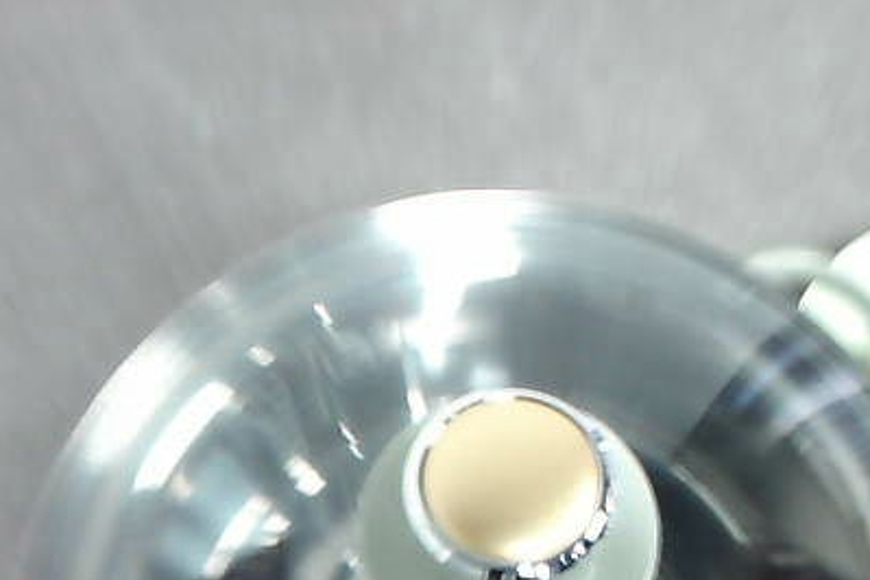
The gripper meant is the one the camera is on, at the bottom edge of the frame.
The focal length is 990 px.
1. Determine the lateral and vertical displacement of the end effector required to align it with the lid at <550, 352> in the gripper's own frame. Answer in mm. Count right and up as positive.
[10, -37]
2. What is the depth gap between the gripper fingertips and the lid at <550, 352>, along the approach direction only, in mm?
186
